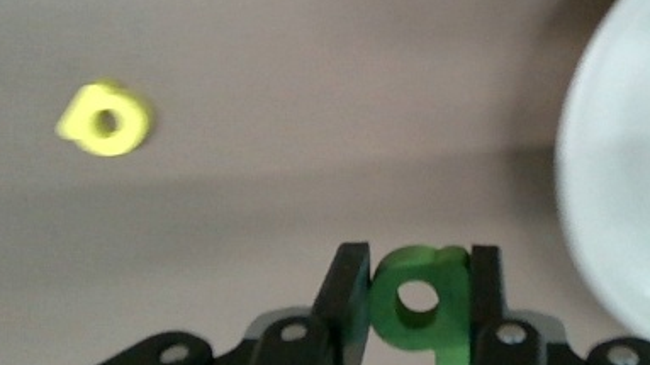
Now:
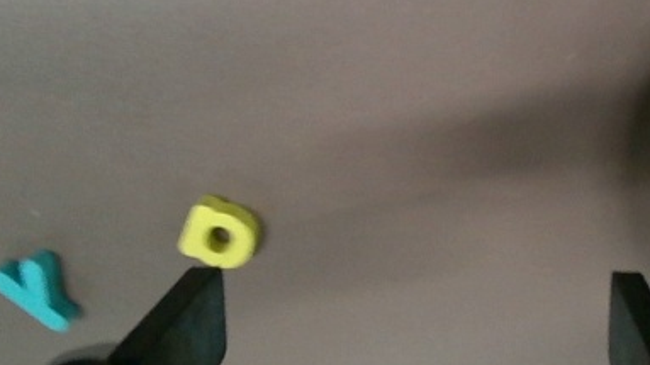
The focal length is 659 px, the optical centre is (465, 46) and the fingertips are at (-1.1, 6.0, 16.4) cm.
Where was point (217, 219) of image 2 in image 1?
[109, 102]
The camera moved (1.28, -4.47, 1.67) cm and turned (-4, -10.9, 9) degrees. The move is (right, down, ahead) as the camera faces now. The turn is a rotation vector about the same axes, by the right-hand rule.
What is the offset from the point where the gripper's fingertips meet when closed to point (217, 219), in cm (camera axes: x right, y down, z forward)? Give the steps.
Same point in image 1: (109, 102)
Lens distortion: small
Without the rotation = (109, 102) rotated by (4, 10.9, -9) degrees = (267, 95)
Parallax in y = 95 − 219 = -124 px
Pixels from centre = 95 − 46 = 49 px
Depth = (focal length × move down − pixels from centre × move ahead) / parallax = (659 × (-4.47) − 49 × 1.67) / (-124) = (-2945.73 − 81.83) / (-124) = -3027.56 / (-124) = 24.4 cm
Right of the camera ≈ -9.3 cm
Down from the camera ≈ 6.5 cm
From the fingertips = (right, down, depth) − fingertips = (-9.3, 6.5, 24.4) − (-1.1, 6.0, 16.4) = (-8.2, 0.5, 8.0) cm
Would the fingertips close on that exact spot? no
